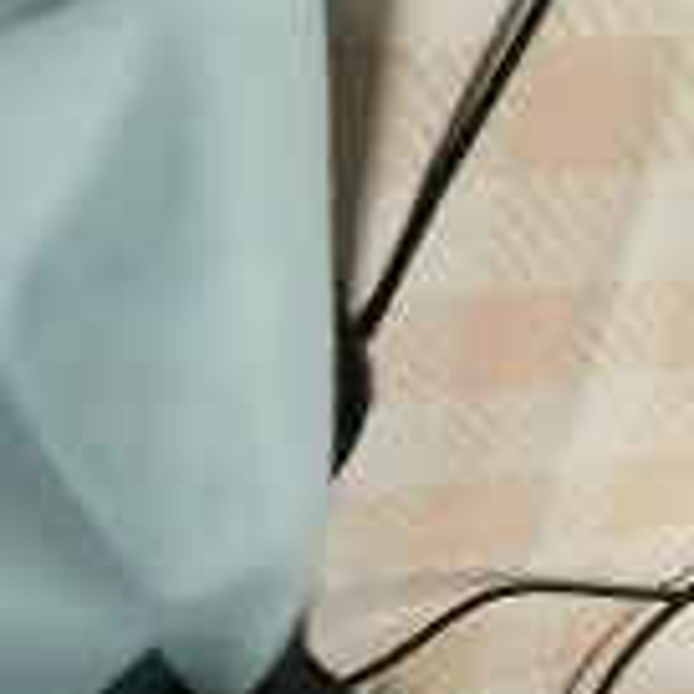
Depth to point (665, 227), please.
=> 38.0 cm.
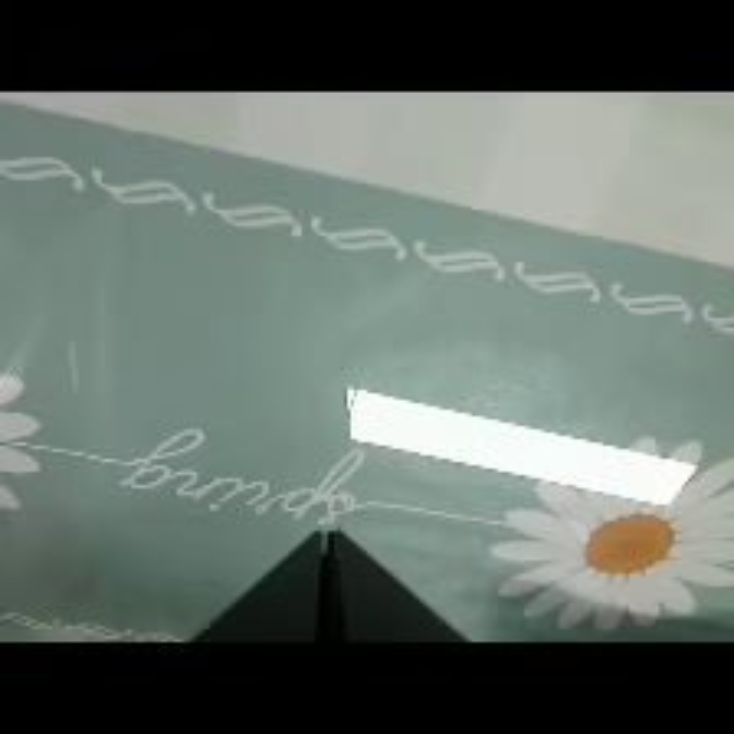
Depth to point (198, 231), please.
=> 25.1 cm.
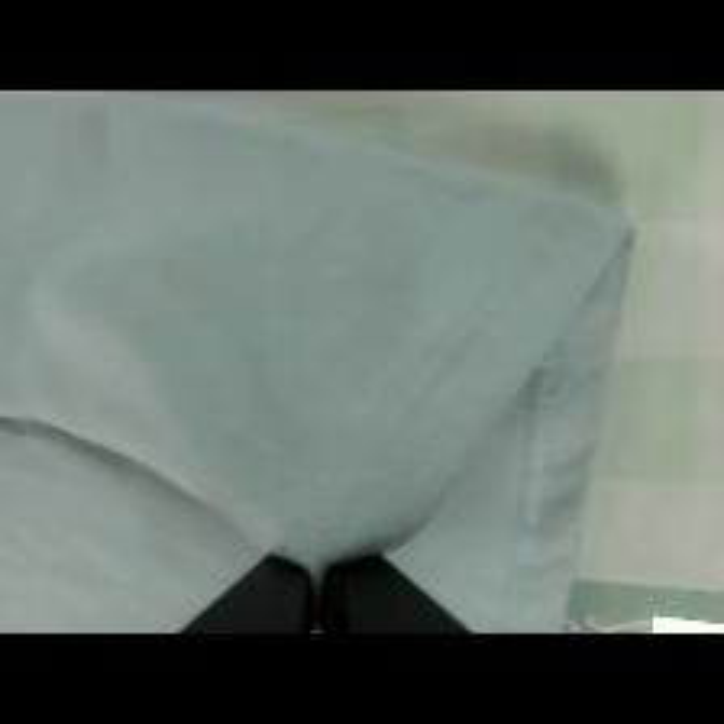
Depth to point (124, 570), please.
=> 29.0 cm.
